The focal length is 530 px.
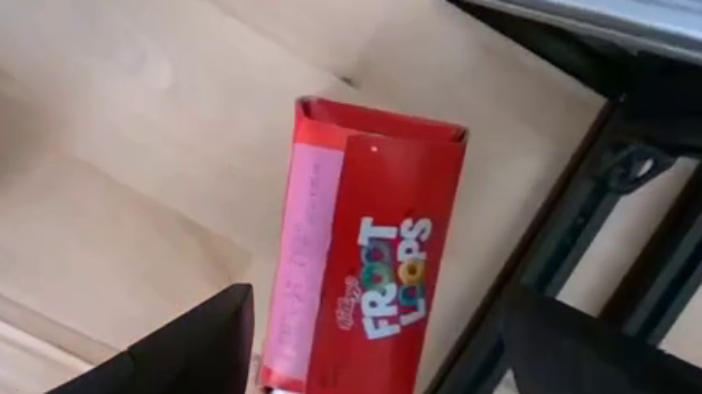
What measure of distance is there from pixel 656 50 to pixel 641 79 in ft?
0.196

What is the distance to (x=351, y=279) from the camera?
0.121 m

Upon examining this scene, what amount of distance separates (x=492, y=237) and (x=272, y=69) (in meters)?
0.129

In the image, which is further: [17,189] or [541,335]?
[17,189]

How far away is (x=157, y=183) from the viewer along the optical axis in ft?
0.799

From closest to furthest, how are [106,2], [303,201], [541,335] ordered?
[541,335] → [303,201] → [106,2]

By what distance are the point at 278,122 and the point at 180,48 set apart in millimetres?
54

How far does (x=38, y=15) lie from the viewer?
233 millimetres

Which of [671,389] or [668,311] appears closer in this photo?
[671,389]

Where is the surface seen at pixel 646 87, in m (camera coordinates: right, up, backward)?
(0.127, 0.047, -0.233)

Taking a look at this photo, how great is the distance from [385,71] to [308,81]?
3.5 cm

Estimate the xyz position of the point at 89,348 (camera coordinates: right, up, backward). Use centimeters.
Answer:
(-12.7, -7.4, -25.1)

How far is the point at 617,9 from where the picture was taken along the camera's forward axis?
178 mm

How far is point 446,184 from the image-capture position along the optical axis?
0.124 m

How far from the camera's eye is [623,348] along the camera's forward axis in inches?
3.00

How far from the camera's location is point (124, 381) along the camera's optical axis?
6.2 cm

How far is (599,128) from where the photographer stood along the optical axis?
250mm

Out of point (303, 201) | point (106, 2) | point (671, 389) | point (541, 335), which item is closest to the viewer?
point (671, 389)

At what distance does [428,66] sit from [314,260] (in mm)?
148

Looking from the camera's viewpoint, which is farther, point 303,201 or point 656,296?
point 656,296

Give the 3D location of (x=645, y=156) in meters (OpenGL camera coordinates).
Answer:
(0.125, 0.017, -0.230)

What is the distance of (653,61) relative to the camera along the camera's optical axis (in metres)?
0.236

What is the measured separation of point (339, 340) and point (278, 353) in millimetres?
16
